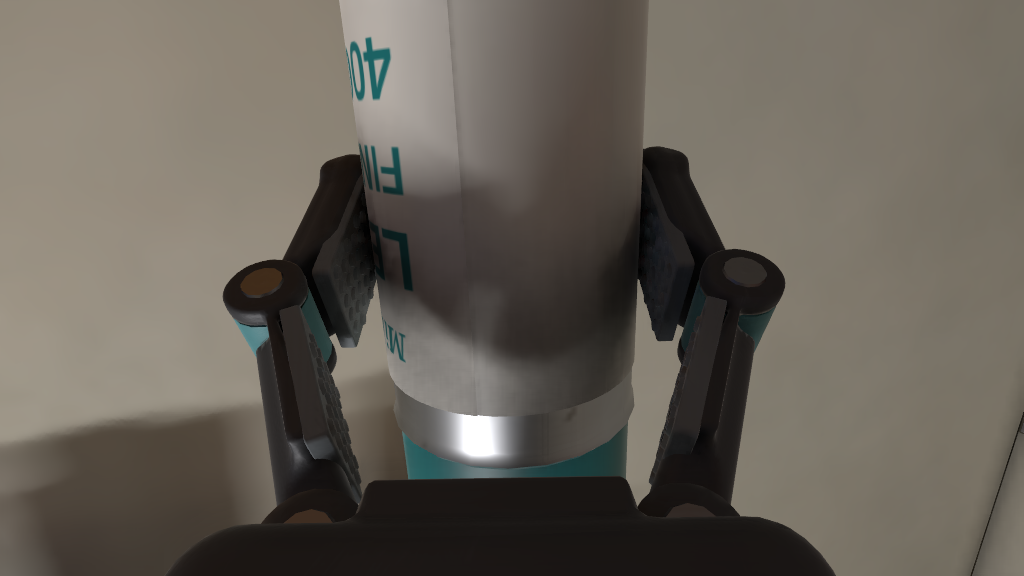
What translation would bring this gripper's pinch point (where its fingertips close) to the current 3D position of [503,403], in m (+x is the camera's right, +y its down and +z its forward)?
(0.000, 0.043, -0.023)

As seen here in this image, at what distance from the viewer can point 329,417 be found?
0.09 m

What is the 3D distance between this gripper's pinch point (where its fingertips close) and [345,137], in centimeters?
26.3

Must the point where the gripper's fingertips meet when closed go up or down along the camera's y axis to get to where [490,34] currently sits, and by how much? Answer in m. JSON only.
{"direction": "up", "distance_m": 0.023}

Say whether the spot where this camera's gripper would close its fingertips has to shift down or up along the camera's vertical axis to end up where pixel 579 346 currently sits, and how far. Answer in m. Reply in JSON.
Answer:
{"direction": "down", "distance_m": 0.031}

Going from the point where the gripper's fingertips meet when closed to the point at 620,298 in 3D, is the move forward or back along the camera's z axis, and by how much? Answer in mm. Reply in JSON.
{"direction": "back", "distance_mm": 19}

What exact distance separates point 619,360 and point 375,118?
0.07 metres

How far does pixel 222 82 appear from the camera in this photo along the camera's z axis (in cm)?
33.0

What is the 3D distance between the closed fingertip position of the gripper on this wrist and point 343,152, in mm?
264

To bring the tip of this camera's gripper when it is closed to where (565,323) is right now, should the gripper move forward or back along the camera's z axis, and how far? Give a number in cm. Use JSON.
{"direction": "back", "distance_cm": 2.7}

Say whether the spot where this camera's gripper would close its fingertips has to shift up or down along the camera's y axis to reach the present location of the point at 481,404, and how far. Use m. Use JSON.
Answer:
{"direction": "down", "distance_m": 0.044}

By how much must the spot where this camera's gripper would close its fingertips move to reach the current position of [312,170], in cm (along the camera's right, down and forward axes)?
(-13.4, -6.1, 22.5)

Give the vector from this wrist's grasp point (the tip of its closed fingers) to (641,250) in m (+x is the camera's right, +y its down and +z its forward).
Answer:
(0.033, 0.010, -0.005)

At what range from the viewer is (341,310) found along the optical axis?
0.365ft

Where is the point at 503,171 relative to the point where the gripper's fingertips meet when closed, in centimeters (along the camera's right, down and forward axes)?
(0.0, -0.2, -3.9)

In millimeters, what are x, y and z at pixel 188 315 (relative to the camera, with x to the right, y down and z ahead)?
(-224, 19, 367)

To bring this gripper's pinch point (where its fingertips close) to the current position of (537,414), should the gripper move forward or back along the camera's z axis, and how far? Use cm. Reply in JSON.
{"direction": "back", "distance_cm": 2.1}

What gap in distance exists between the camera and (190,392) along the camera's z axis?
0.38m

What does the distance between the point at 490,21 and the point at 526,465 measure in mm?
89

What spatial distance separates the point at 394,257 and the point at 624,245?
49 millimetres
